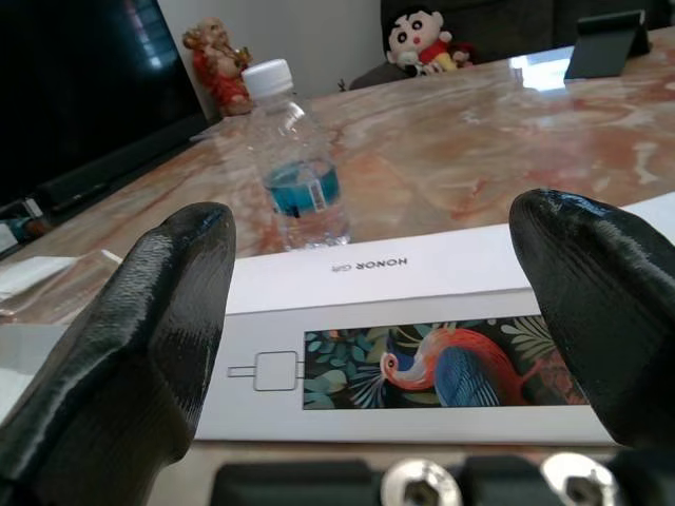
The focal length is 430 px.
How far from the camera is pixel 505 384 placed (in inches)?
6.46

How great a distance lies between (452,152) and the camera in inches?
17.98

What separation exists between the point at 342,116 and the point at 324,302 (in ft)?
2.023

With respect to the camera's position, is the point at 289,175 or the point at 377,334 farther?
the point at 289,175

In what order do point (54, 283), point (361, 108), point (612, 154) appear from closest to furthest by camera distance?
point (612, 154), point (54, 283), point (361, 108)

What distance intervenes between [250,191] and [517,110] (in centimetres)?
34.9

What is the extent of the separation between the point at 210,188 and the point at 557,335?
1.912ft

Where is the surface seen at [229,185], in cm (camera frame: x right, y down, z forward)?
(-15.2, -9.1, 60.0)

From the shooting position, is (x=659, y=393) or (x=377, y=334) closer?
(x=659, y=393)

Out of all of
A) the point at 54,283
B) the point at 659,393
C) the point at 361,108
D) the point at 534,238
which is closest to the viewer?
the point at 659,393

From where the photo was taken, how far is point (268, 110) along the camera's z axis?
0.283 meters

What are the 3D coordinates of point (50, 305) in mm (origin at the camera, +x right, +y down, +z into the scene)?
(-276, 54, 406)

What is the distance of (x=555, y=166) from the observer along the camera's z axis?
1.195 ft

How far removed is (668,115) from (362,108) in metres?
0.490

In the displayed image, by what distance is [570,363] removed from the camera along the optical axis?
83 mm

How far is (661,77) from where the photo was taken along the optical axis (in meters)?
0.484

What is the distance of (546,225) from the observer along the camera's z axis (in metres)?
0.083

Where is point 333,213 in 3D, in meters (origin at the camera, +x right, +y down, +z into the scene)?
(-0.003, -0.026, 0.308)

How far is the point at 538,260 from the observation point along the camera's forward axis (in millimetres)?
88

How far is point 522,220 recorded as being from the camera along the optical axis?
3.72 inches

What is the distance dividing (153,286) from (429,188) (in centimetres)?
35.6

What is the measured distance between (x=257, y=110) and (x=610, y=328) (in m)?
0.262
